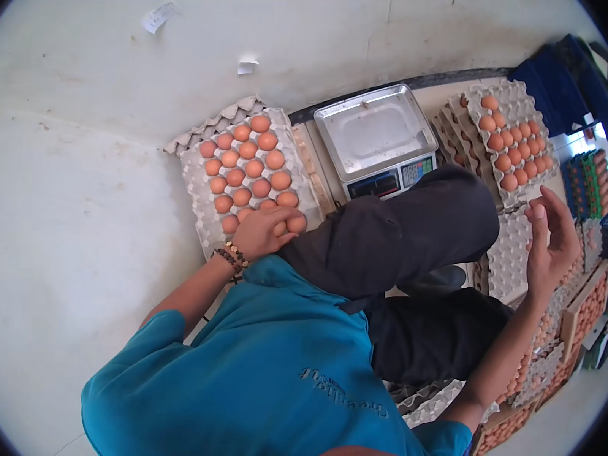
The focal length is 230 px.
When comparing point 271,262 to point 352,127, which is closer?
point 271,262

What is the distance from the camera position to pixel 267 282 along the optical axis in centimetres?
41.2

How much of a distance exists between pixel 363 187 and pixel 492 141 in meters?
0.41

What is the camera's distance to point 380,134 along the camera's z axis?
62.5 cm

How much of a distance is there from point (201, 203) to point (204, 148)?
0.14m

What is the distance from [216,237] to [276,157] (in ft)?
0.77

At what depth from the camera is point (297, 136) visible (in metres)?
0.56

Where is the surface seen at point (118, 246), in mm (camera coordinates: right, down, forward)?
(-335, 36, 324)

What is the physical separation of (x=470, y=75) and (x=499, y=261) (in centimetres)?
70.6

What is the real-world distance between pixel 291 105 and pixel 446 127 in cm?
45.9

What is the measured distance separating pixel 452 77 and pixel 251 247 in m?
0.92

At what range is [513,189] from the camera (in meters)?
0.37

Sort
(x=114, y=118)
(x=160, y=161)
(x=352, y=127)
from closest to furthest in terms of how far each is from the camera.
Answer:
1. (x=114, y=118)
2. (x=160, y=161)
3. (x=352, y=127)

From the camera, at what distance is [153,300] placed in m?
0.39

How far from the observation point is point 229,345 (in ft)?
0.64

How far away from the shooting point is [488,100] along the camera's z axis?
367mm

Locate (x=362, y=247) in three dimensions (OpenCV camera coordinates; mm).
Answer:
(84, 28, 331)

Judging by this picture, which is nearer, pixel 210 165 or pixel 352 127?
pixel 210 165

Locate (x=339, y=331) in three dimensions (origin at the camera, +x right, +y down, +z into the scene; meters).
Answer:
(0.056, 0.158, 0.329)

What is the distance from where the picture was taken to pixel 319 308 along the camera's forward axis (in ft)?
1.12

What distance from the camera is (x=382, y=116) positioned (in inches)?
24.35

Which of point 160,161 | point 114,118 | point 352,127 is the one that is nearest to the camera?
point 114,118

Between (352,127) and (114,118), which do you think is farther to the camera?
(352,127)
